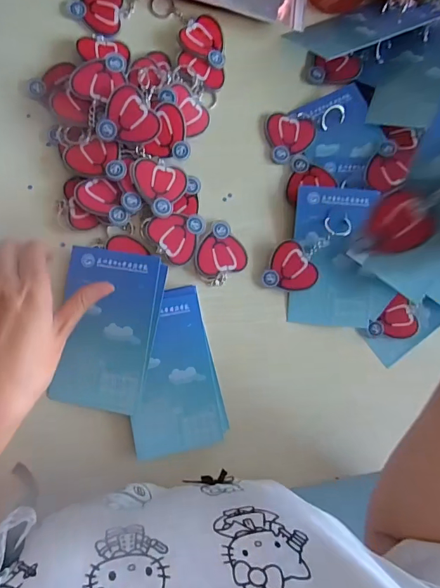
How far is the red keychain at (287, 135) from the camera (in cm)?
40.6
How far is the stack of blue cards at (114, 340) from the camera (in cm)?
35.1
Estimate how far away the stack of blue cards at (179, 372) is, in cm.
35.9
